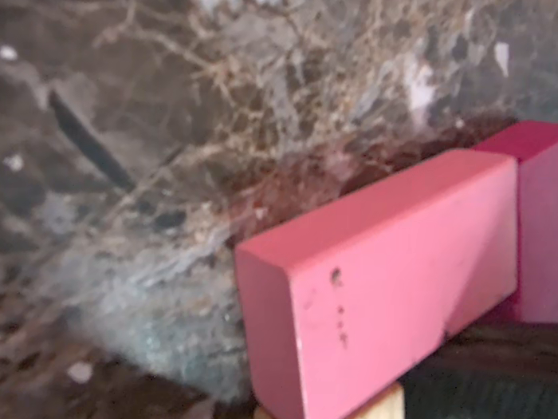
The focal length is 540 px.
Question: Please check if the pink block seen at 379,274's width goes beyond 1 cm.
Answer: Yes.

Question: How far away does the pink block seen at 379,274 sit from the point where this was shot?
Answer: Around 8.8 cm.

